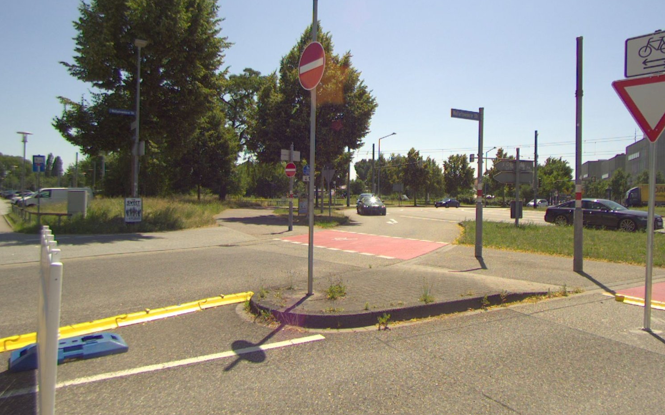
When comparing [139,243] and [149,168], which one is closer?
[139,243]

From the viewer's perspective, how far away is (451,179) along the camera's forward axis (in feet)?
257

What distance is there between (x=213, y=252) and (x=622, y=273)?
8466mm

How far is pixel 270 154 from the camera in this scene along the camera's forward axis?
27.2 m

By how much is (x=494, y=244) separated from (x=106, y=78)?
1649 cm

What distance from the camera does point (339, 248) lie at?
11587mm

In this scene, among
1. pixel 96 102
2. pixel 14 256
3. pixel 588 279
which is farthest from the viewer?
pixel 96 102

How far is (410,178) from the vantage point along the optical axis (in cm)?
7178

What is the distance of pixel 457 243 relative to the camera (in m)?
13.2

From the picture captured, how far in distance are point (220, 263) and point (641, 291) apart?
708 cm

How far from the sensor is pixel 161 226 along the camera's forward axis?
16.7 meters

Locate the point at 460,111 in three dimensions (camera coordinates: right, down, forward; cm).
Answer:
(309, -224, 1068)

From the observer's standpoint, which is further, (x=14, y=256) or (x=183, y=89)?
(x=183, y=89)

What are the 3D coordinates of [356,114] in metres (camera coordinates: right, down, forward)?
(1.42, -5.38, 26.30)

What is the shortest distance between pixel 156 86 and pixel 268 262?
42.2 ft

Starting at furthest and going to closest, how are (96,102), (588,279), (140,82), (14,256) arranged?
(96,102)
(140,82)
(588,279)
(14,256)

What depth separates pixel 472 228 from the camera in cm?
1537

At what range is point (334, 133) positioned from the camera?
2673 cm

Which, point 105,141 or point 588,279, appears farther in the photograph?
point 105,141

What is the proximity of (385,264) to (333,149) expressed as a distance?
22902 millimetres

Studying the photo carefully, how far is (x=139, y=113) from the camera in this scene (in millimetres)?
18348

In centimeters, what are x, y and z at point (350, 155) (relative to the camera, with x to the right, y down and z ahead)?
(202, -552, 4855)

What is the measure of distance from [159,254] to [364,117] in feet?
64.4
